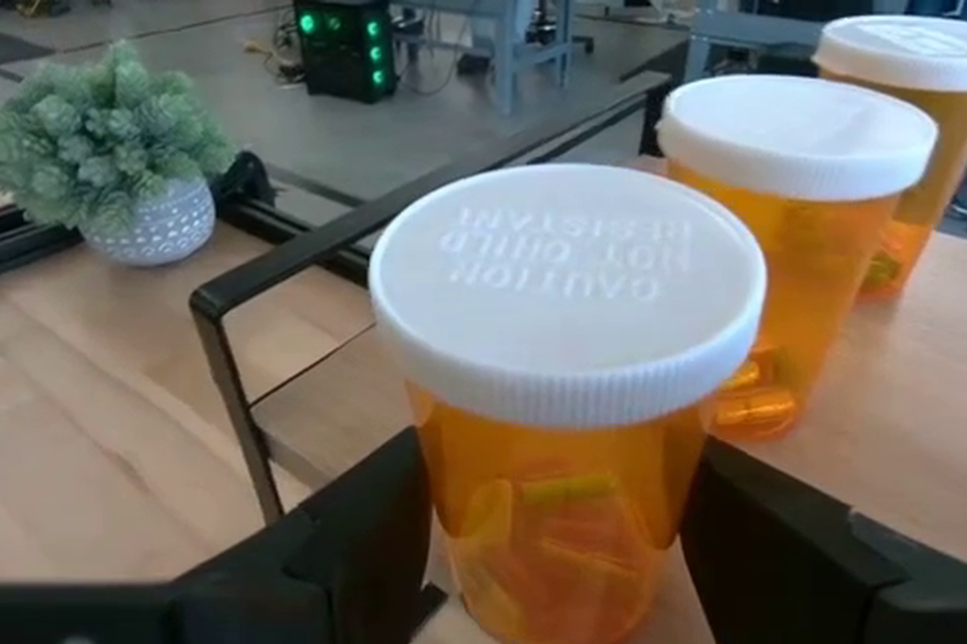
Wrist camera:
### Horizontally in the camera view, the space between the translucent orange medicine bottle at column 567, row 277 and the fuzzy green plant ball lies on which side of the fuzzy green plant ball, left or right?
right

### To turn away from the fuzzy green plant ball, should the wrist camera pan right or left?
right

### Subtracting the camera distance of the fuzzy green plant ball from that of the translucent orange medicine bottle at column 567, row 277, is the result positive or negative?
negative

